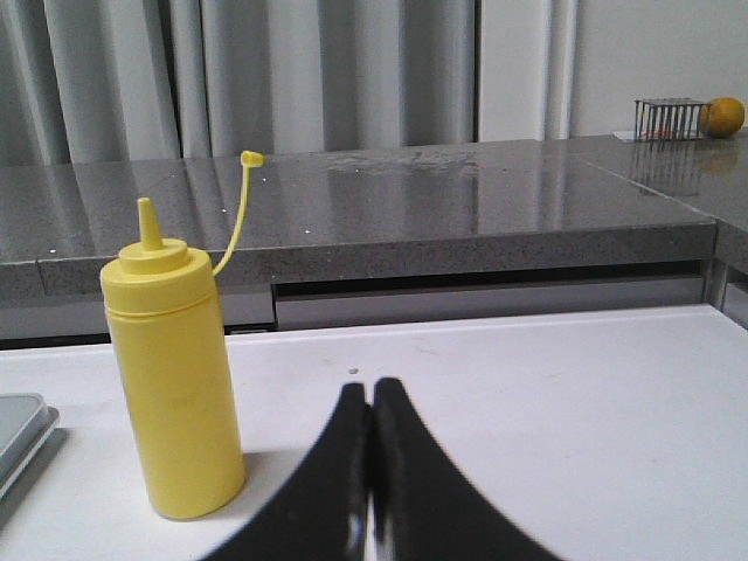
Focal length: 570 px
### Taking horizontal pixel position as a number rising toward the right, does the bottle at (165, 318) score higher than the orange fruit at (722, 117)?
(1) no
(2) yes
1

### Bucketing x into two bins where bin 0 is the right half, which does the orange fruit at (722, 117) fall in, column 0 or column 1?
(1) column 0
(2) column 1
1

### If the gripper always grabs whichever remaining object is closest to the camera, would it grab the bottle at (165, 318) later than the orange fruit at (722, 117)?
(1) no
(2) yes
1

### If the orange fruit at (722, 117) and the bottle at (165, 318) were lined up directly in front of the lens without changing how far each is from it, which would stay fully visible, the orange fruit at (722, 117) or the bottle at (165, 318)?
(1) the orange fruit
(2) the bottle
2

